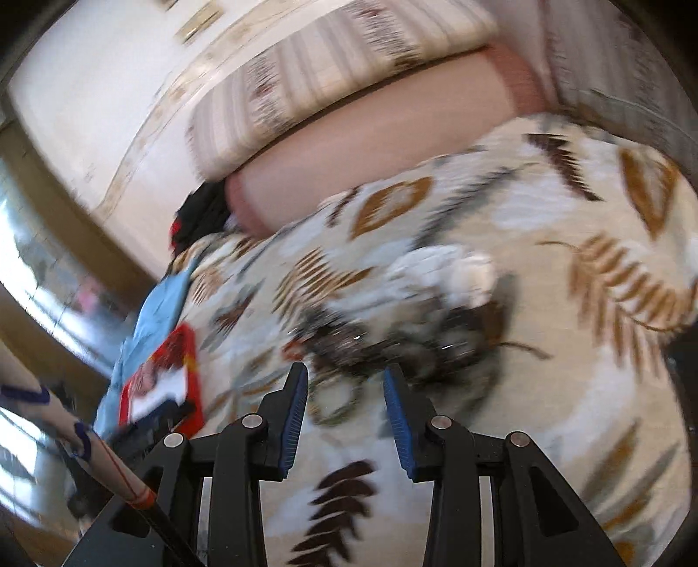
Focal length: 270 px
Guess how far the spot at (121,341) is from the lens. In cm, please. The spot at (121,341) sits about 96.0 centimeters away.
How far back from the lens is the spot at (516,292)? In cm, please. Close to 19.8 centimeters.
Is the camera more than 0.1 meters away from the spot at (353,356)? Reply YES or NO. YES.
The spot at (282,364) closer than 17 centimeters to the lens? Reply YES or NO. NO.
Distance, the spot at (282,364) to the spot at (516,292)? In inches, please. Estimated: 10.3 inches.
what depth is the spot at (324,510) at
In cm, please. About 16.7 centimeters.
